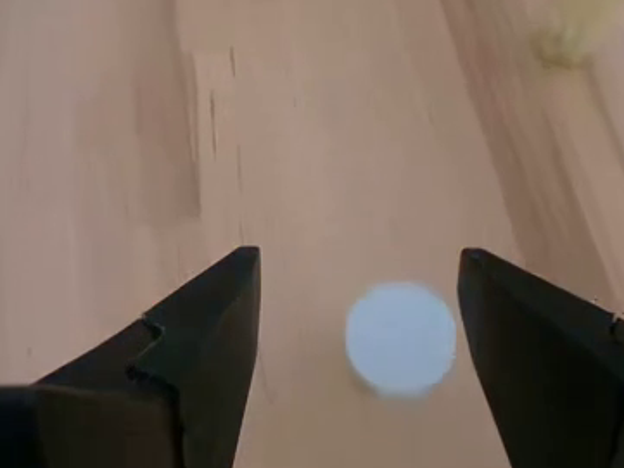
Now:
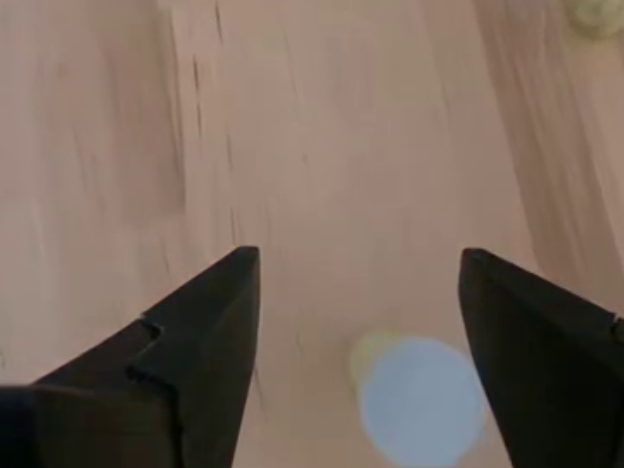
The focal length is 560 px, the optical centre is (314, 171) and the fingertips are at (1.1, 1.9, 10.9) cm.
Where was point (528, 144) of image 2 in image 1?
[508, 158]
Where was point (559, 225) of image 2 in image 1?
[541, 229]
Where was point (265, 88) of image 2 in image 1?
[272, 115]
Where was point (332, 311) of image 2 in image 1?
[331, 307]
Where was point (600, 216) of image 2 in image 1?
[579, 222]
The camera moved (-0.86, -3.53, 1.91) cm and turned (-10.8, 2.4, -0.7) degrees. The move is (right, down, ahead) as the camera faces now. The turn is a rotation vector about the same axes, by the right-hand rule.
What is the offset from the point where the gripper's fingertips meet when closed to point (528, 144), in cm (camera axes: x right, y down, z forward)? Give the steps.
Same point in image 1: (508, 158)
Lens distortion: small
Without the rotation = (508, 158) rotated by (10.8, -2.4, 0.7) degrees = (487, 54)
Parallax in y = 54 - 144 = -90 px
Pixels from centre = 54 - 171 = -117 px
Depth = (focal length × move down - pixels from centre × move ahead) / parallax = (560 × (-3.53) - (-117) × 1.91) / (-90) = (-1976.8 - (-223.47)) / (-90) = -1753.33 / (-90) = 19.5 cm
Right of the camera = (x - centre x) × depth / focal length = (528 - 314) × 19.5 / 560 = 7.5 cm
Down from the camera = (y - centre y) × depth / focal length = (144 - 171) × 19.5 / 560 = -0.9 cm
From the fingertips = (right, down, depth) - fingertips = (7.5, -0.9, 19.5) - (1.1, 1.9, 10.9) = (6.4, -2.8, 8.6) cm
Is that point where the fingertips would close? no
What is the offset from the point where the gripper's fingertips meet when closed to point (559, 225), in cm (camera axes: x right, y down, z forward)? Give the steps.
Same point in image 1: (541, 229)
Lens distortion: small
Without the rotation = (541, 229) rotated by (10.8, -2.4, 0.7) degrees = (514, 126)
Parallax in y = 126 - 225 = -99 px
Pixels from centre = 126 - 171 = -45 px
Depth = (focal length × move down - pixels from centre × move ahead) / parallax = (560 × (-3.53) - (-45) × 1.91) / (-99) = (-1976.8 - (-85.95)) / (-99) = -1890.85 / (-99) = 19.1 cm
Right of the camera = (x - centre x) × depth / focal length = (559 - 314) × 19.1 / 560 = 8.4 cm
Down from the camera = (y - centre y) × depth / focal length = (225 - 171) × 19.1 / 560 = 1.8 cm
From the fingertips = (right, down, depth) - fingertips = (8.4, 1.8, 19.1) - (1.1, 1.9, 10.9) = (7.3, -0.1, 8.2) cm
Is that point where the fingertips would close? no
